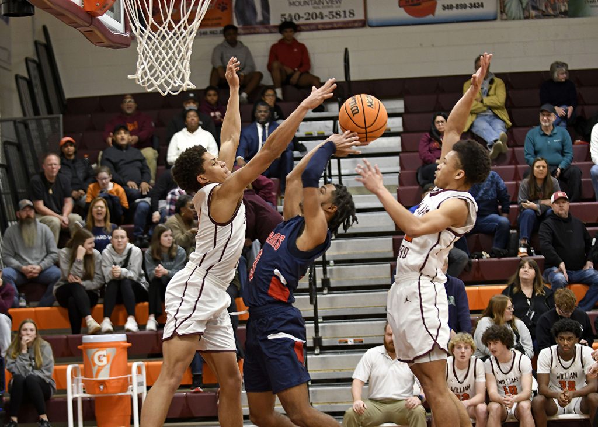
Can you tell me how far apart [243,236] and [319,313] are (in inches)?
274

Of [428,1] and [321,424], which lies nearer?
[321,424]

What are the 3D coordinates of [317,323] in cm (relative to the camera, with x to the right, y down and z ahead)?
(18, 110, 1500)

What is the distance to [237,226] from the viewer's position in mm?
9101

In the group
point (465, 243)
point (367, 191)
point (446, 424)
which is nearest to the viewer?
point (446, 424)

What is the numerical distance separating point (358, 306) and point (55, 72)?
29.9ft

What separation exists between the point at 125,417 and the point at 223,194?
5.98 m

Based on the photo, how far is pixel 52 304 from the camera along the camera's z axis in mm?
16329

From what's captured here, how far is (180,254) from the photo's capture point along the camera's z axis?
15770mm

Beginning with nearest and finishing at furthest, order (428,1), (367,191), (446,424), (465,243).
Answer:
(446,424) → (465,243) → (367,191) → (428,1)

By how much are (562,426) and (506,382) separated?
0.63 m

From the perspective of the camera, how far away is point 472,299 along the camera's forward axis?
15.9 metres

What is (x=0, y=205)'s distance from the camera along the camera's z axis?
1810 cm

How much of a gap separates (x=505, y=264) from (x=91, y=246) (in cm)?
441

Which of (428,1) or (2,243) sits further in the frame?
(428,1)

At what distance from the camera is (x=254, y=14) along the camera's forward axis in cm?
2353

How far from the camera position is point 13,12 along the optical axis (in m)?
8.92

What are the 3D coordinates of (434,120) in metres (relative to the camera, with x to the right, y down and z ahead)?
(1.65, -1.14, 18.41)

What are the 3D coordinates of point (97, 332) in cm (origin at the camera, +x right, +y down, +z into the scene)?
(-205, 120, 1528)

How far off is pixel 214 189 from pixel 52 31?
1561cm

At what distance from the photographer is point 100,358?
1383cm

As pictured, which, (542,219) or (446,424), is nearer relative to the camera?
(446,424)

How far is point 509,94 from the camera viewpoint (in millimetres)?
22005
